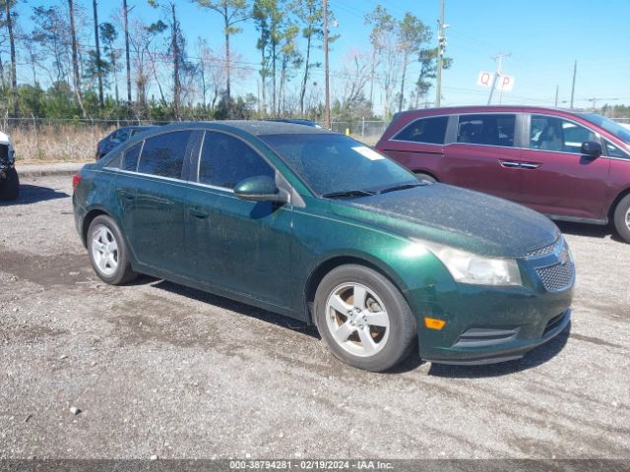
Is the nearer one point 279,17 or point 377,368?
point 377,368

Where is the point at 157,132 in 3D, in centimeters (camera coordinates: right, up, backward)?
(-144, 95, -496)

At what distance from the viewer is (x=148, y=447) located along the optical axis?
2.74 m

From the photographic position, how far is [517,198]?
776 cm

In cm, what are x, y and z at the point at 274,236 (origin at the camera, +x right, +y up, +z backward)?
(-29, 0, -385)

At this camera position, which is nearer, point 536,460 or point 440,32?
point 536,460

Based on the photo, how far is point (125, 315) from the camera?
4.58 m

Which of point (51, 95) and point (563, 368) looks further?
point (51, 95)

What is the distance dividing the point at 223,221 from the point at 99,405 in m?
1.58

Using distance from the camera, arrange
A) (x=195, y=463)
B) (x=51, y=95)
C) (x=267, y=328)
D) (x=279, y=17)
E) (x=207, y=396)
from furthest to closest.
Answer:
(x=279, y=17)
(x=51, y=95)
(x=267, y=328)
(x=207, y=396)
(x=195, y=463)

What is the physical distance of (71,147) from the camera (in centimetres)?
2272

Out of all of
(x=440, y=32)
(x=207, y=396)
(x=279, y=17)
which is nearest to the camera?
(x=207, y=396)

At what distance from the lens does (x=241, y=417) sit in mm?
3018

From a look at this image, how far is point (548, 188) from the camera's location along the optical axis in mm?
7480

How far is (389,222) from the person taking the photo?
136 inches

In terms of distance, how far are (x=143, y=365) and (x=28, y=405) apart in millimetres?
725

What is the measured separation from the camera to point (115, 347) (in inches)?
155

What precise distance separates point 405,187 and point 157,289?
260cm

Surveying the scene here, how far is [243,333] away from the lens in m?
4.18

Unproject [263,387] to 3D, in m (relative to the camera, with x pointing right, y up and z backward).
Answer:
(-0.32, -0.94, -3.35)

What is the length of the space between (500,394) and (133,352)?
8.15 feet

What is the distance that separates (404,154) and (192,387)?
19.8 feet

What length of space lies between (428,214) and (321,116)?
4352 cm
